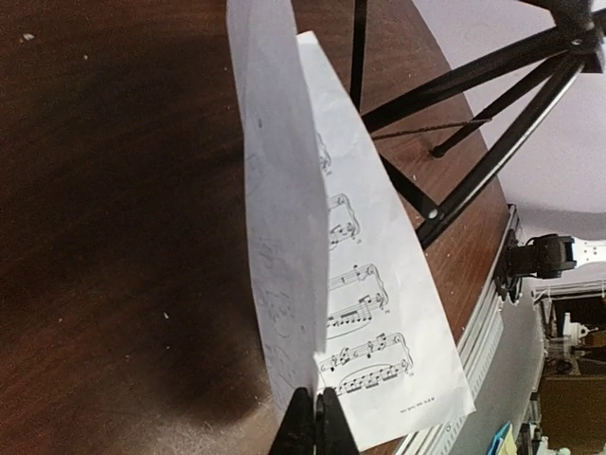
Question: what's the real distance the surface at 429,209 to the surface at 191,318
[cm]
Answer: 17cm

Question: How far is the surface at 191,318 from me, looking through this camera? [cm]
Answer: 20cm

Question: Estimate depth: the surface at 93,141. [cm]
Answer: 18cm

Question: I need to know: is the surface at 483,395 nearer the camera than the surface at 525,329 is?
Answer: Yes

Question: Where along the depth axis is the surface at 531,296, counting from the camera? [cm]
Answer: 75cm

Question: How far is the surface at 343,17 to the surface at 93,141? [cm]
Answer: 37cm

Question: Which has more distance from the camera: the surface at 429,209 or the surface at 343,17?
Answer: The surface at 343,17

